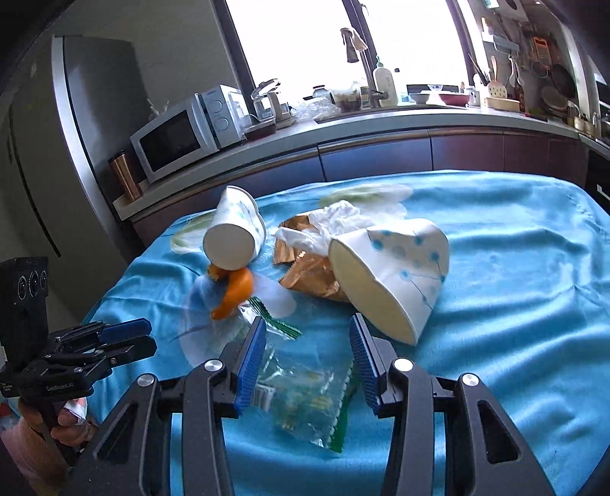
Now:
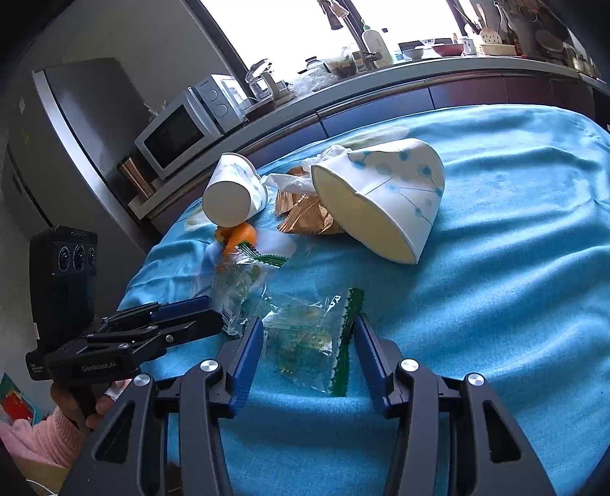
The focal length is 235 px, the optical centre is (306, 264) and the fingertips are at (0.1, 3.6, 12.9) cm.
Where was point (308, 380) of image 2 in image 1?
[309, 435]
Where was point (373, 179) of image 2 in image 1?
[389, 264]
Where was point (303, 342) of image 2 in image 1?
[306, 401]
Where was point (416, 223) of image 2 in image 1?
[421, 311]
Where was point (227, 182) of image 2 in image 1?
[233, 226]
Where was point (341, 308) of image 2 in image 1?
[343, 377]
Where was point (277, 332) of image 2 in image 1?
[281, 391]
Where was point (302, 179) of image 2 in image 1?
[314, 240]
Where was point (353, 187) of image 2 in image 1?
[372, 272]
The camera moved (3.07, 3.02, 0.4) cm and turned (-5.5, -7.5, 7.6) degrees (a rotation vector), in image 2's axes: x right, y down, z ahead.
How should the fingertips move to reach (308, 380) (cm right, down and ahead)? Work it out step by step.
Match in image 1: (309, 435)
Lens distortion: too large to triangulate
Estimated depth ≈ 11.6 cm
Right of the camera ≈ 0.1 cm
Down from the camera ≈ 6.3 cm
Offset = (right, down, depth) - fingertips = (0.1, 6.3, 11.6) - (0.1, 3.6, 12.9) = (0.0, 2.7, -1.3) cm
Between the fingers? no
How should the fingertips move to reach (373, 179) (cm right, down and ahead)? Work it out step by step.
Match in image 1: (389, 264)
Lens distortion: small
With the camera's turn undone = (389, 264) rotated by (5.5, 7.5, -7.6) degrees = (424, 227)
Parallax in x = 424 - 373 = 51 px
Pixels from centre = 424 - 306 = 118 px
Depth = (focal length * move right - pixels from centre * move ahead) / parallax = (235 * 3.07 - 118 * 0.4) / 51 = (721.45 - 47.2) / 51 = 674.25 / 51 = 13.2 cm
Right of the camera ≈ 4.1 cm
Down from the camera ≈ -5.1 cm
Offset = (right, down, depth) - fingertips = (4.1, -5.1, 13.2) - (0.1, 3.6, 12.9) = (4.0, -8.7, 0.3) cm
Between the fingers? no
